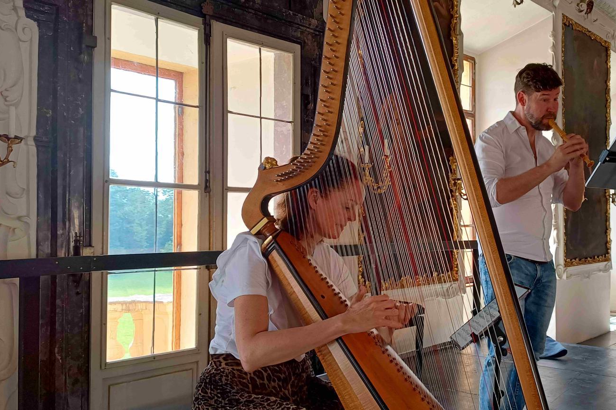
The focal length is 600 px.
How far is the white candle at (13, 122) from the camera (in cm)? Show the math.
Endpoints: (13, 106), (12, 135)
Actual span ~ 10.8 cm
Span in pixels = sqrt((13 - 12)**2 + (135 - 106)**2) = 29 px
Distance = focal length * actual span / span in pixels = 600 * 10.8 / 29 = 223.4 cm
